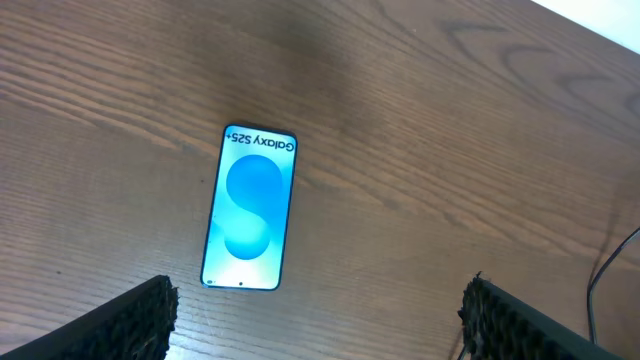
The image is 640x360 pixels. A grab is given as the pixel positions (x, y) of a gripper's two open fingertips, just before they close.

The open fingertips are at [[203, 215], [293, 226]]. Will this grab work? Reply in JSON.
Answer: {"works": true}

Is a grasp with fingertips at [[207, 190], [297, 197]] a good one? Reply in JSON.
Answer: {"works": true}

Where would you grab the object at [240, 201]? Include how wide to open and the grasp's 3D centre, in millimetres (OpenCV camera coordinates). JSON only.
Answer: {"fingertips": [[205, 201], [295, 213]], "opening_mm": 90, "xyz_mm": [-71, 27, 327]}

